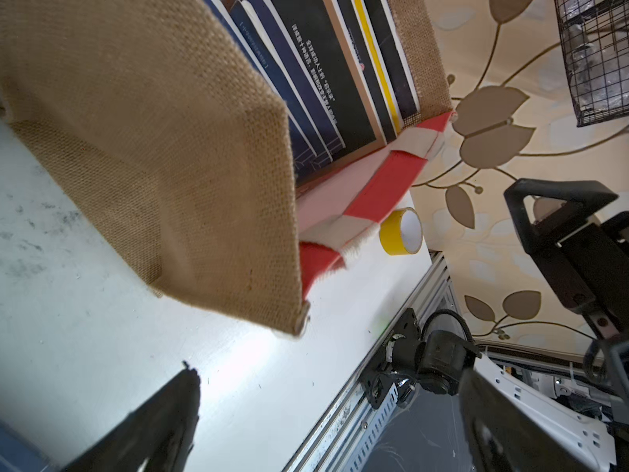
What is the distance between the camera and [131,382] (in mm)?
264

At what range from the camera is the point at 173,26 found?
0.09 meters

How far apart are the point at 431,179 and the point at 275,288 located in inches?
24.69

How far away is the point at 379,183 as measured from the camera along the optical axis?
189mm

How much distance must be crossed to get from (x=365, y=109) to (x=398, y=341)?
40.4 cm

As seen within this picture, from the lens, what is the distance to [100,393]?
25.0 cm

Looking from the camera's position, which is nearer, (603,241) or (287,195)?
(287,195)

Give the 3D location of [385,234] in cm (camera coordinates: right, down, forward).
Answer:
(14.2, -0.3, 51.5)

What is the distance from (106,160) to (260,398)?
0.971ft

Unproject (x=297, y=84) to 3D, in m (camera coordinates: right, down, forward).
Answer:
(-0.015, -0.128, 0.238)

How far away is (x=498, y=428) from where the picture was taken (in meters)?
0.07

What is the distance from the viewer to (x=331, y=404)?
41.5 cm

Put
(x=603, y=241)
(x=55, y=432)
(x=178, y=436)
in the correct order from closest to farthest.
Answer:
(x=178, y=436)
(x=603, y=241)
(x=55, y=432)

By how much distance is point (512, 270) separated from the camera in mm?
594

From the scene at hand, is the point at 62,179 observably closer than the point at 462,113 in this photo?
Yes

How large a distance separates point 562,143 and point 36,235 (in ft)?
2.40

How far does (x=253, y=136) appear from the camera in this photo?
10.7cm

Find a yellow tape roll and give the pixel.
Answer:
(400, 231)
